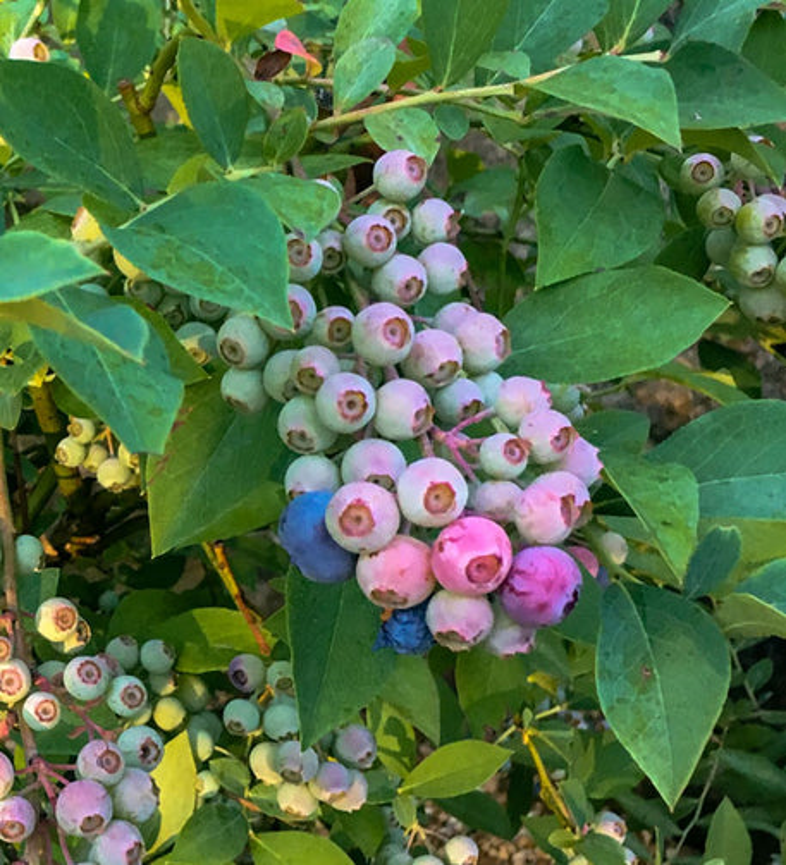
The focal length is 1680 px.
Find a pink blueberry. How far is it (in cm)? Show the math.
Pixel: (540, 587)
Endpoints: (515, 619), (566, 552)
Span in the image = √((566 − 515)² + (619 − 552)²) = 84 px
Actual span ≈ 1.4 cm
Depth = focal length × actual span / span in the image = 1680 × 1.4 / 84 = 28.0 cm
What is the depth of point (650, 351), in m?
0.323
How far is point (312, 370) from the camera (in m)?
0.298
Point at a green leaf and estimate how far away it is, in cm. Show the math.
Pixel: (607, 324)
Endpoints: (513, 344), (724, 300)
Span in the image = √((724 − 513)² + (344 − 300)²) = 216 px
Actual span ≈ 4.2 cm
Depth = focal length × actual span / span in the image = 1680 × 4.2 / 216 = 32.7 cm
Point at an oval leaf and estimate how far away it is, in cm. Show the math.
Pixel: (661, 680)
Endpoints: (647, 587), (675, 803)
Span in the image = √((675 − 647)² + (803 − 587)²) = 218 px
Actual span ≈ 3.8 cm
Depth = focal length × actual span / span in the image = 1680 × 3.8 / 218 = 29.3 cm
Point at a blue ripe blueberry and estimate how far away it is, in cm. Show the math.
Pixel: (313, 540)
Endpoints: (294, 499), (334, 582)
Span in the image = √((334 − 294)² + (582 − 499)²) = 92 px
Actual span ≈ 1.6 cm
Depth = focal length × actual span / span in the image = 1680 × 1.6 / 92 = 29.2 cm
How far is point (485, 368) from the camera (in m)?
0.314
